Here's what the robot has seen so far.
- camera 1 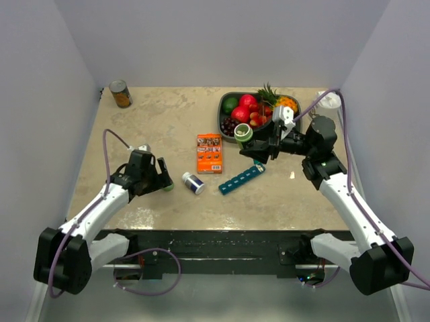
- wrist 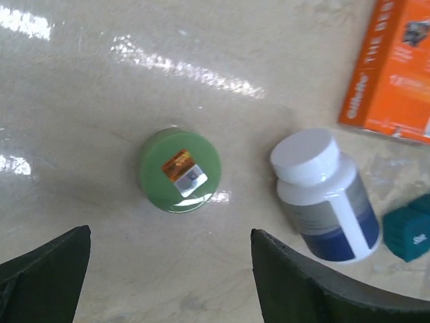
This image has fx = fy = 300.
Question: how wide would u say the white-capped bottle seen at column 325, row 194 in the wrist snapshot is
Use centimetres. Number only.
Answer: 4.8

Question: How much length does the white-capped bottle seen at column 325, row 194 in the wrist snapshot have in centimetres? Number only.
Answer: 9.3

